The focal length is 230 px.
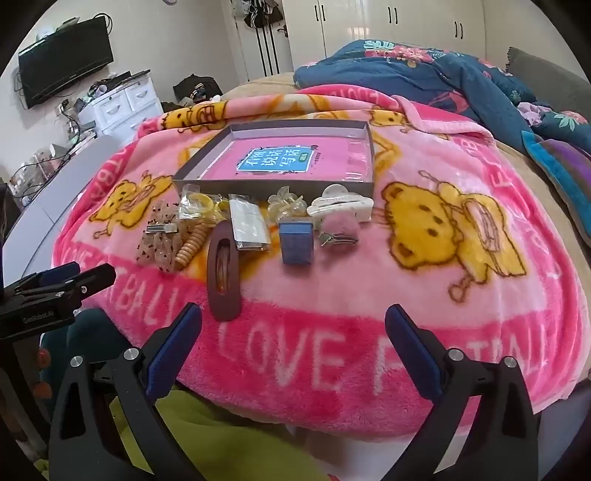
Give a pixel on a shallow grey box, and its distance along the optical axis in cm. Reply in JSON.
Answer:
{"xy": [207, 180], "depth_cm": 29.6}

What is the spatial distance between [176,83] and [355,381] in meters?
2.648

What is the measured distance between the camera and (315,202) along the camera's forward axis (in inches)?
10.07

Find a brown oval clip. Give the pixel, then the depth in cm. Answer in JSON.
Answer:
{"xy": [224, 274], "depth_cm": 21.7}

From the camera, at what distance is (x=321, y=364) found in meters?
0.165

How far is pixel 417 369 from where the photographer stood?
69mm

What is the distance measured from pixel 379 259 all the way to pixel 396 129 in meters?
0.366

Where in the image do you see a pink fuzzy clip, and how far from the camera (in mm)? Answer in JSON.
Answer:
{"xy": [340, 231], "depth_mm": 216}

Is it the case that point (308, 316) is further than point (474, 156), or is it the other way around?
point (474, 156)

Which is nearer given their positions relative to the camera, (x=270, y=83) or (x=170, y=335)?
(x=170, y=335)

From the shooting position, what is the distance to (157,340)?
72mm

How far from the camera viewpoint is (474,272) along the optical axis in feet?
0.603

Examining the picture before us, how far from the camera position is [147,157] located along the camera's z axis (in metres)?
0.481

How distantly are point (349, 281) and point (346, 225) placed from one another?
5.5cm

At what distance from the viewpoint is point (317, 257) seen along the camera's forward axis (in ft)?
0.755

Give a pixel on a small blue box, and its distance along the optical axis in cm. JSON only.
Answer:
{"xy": [296, 241], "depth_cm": 20.8}

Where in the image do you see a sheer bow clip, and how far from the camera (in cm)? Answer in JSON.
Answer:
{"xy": [161, 237], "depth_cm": 23.7}

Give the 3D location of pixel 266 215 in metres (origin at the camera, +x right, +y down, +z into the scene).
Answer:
(-0.034, -0.035, 0.283)

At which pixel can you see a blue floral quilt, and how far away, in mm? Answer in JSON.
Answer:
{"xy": [406, 70], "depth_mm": 445}

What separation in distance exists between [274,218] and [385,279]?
14.3 cm

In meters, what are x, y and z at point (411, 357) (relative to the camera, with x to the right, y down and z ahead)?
(0.049, 0.047, 0.076)

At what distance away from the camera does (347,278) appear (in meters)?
0.209

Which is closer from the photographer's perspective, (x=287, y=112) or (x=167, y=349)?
(x=167, y=349)
